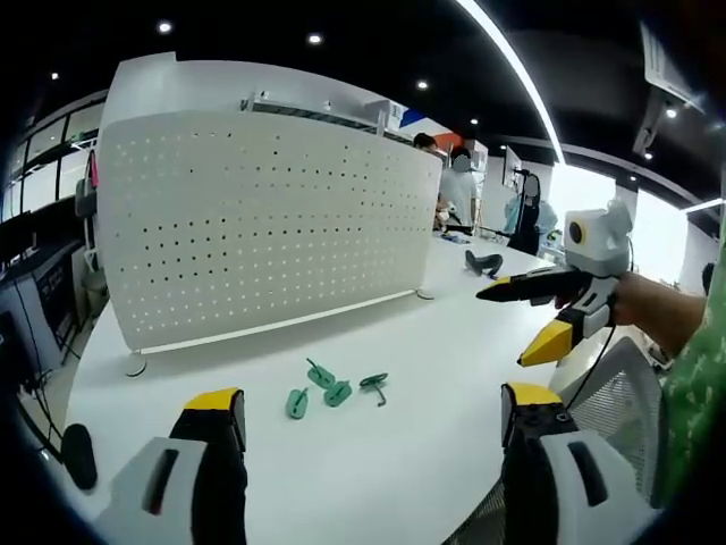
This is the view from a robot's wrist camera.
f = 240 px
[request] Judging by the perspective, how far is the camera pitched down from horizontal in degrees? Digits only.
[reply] 20
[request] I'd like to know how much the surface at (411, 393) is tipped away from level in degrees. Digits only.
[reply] 0
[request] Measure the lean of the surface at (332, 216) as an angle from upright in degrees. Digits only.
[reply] 0
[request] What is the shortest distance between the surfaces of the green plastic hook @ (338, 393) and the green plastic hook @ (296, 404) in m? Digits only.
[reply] 0.024
